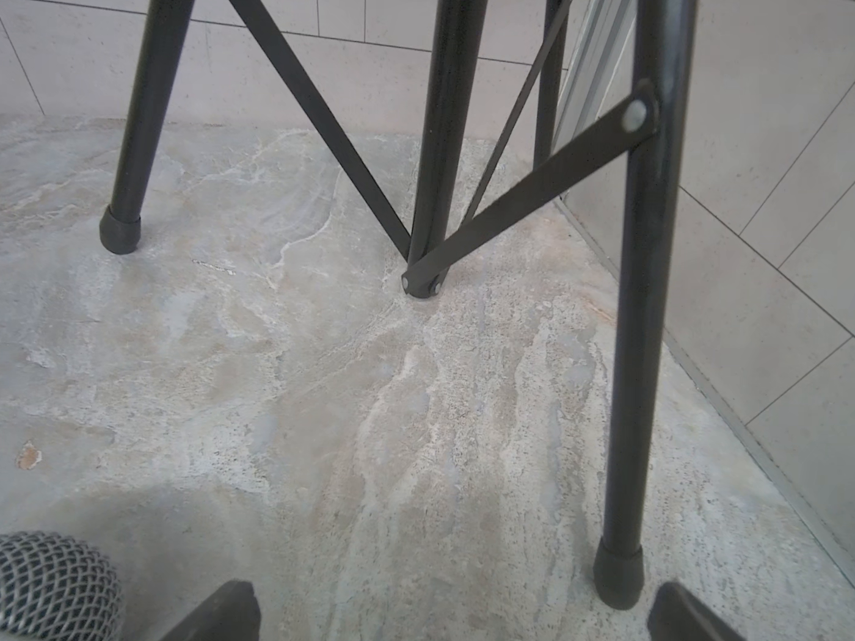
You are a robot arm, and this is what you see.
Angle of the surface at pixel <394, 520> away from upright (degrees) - 90°
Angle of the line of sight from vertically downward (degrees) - 48°
